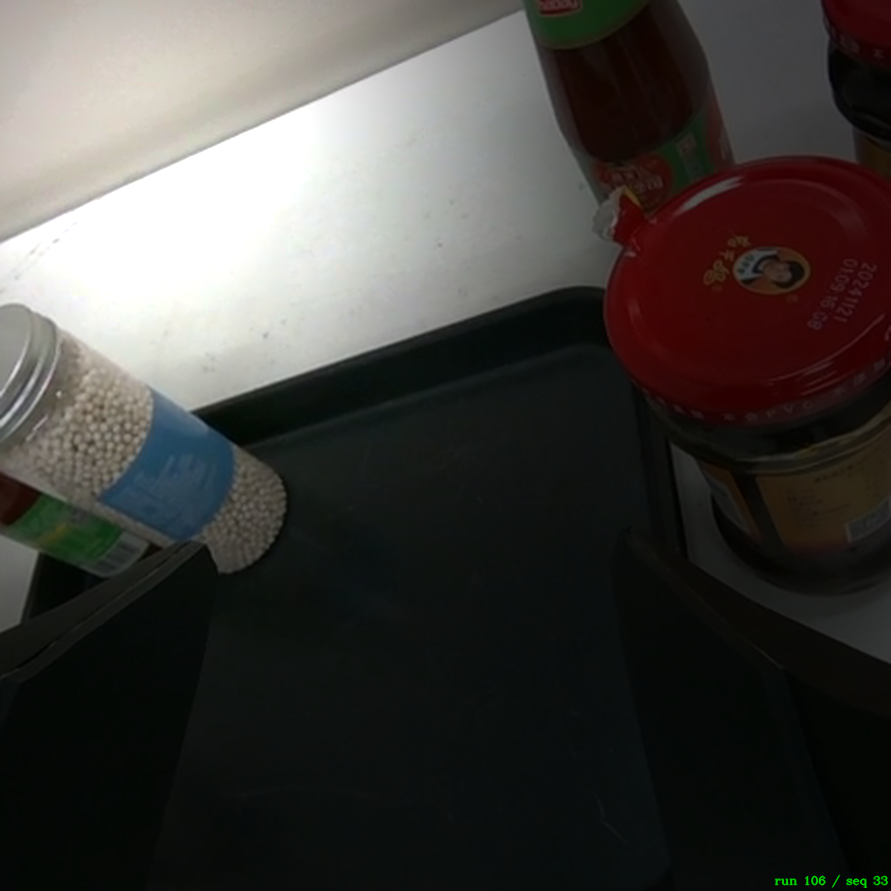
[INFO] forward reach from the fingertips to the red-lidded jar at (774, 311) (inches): 1.8
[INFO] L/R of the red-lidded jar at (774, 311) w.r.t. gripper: right
